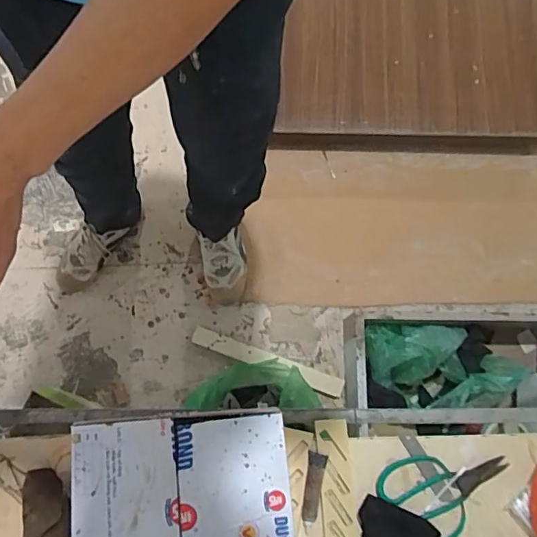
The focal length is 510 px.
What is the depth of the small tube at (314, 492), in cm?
64.5
